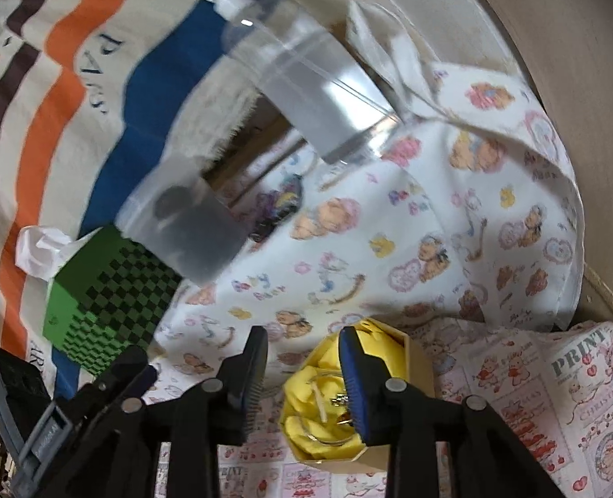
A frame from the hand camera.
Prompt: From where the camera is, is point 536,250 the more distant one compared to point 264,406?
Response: no

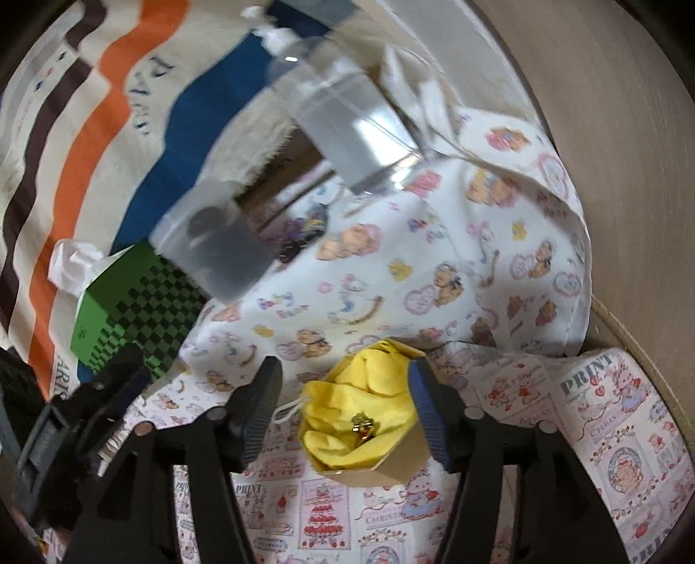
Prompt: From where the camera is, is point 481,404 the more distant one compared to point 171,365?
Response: no

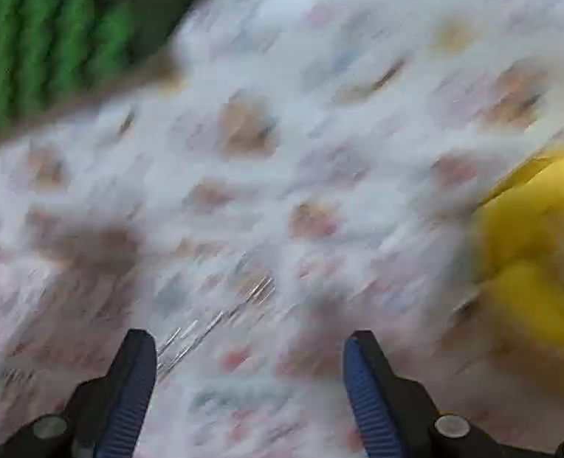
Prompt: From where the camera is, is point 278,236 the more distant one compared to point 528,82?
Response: yes

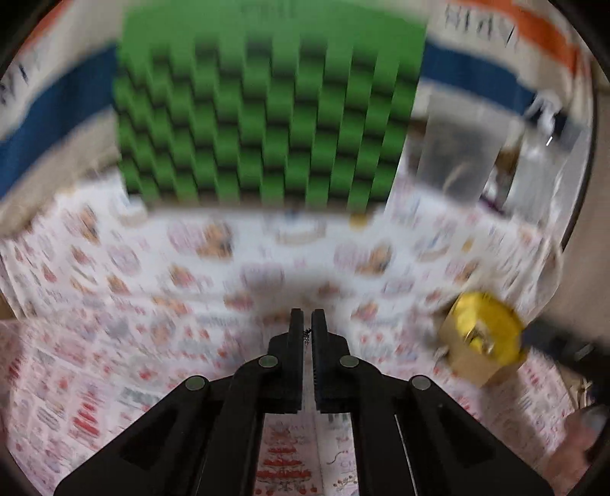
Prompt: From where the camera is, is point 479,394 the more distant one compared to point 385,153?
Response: yes

